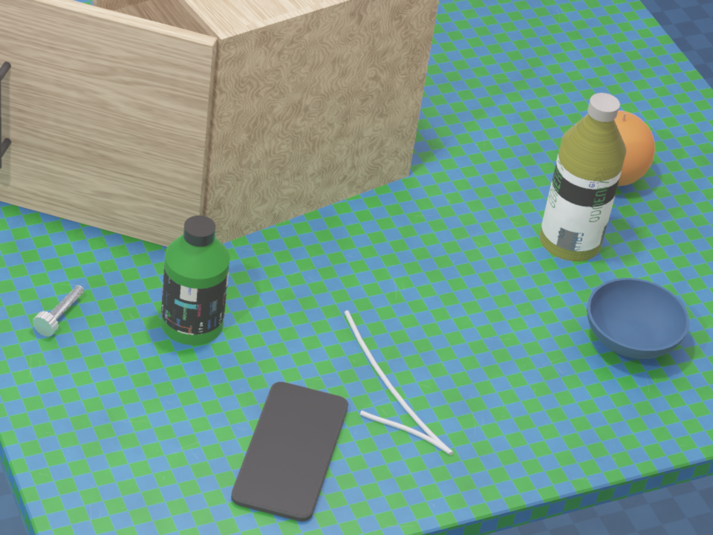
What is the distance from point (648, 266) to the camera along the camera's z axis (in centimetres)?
215.2

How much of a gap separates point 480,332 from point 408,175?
24.2 centimetres

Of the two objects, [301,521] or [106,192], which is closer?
[301,521]

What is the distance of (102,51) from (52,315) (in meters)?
0.259

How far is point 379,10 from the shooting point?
201.1cm

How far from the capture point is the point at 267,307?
2.043 meters

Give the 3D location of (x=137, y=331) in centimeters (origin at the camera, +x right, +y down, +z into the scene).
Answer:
(-21.5, 6.2, 199.9)

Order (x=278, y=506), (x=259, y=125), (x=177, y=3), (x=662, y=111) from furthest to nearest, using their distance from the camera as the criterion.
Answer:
(x=662, y=111) > (x=177, y=3) > (x=259, y=125) > (x=278, y=506)

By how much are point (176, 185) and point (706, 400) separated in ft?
1.862

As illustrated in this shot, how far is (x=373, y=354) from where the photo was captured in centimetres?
201.2

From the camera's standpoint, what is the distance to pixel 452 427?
6.406ft

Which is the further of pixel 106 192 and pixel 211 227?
pixel 106 192

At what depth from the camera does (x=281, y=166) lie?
2079 millimetres

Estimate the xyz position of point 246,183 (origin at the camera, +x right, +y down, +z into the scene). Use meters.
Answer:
(-0.111, -0.085, 2.064)

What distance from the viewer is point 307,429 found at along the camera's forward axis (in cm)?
191.8

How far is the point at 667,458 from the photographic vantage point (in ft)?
6.413

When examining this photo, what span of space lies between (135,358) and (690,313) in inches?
22.70
